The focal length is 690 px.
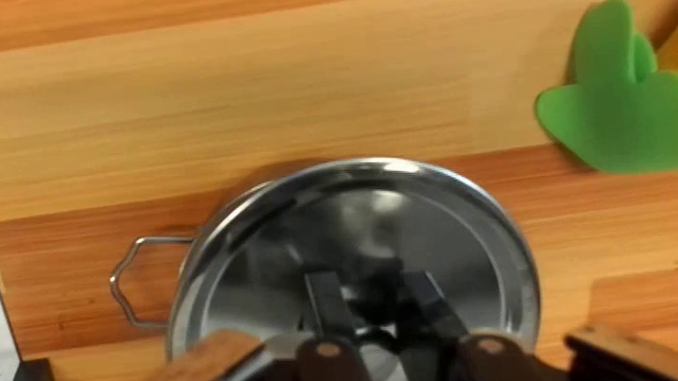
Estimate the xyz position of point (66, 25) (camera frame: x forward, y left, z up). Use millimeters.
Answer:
(223, 89, 54)

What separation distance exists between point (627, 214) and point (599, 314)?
0.045 metres

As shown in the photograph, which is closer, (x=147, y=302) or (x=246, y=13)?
(x=246, y=13)

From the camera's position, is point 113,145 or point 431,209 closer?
point 431,209

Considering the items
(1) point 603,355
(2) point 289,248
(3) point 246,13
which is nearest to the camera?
(1) point 603,355

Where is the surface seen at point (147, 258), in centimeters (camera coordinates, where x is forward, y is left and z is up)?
(25.9, 7.3, -2.6)

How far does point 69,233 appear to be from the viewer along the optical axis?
0.821ft

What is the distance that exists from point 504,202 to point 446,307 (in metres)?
0.129

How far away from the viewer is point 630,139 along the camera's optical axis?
243mm

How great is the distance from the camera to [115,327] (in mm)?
269

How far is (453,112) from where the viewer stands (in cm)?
25.3

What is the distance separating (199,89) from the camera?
23.7 cm

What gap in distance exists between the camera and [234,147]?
0.808ft

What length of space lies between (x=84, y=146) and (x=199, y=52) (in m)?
0.053

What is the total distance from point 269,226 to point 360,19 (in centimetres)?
8.3

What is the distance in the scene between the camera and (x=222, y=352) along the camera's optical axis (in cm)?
12.0

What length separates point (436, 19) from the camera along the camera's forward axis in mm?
240

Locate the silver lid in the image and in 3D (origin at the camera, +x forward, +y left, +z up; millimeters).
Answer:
(355,235), at (199, -4, -13)
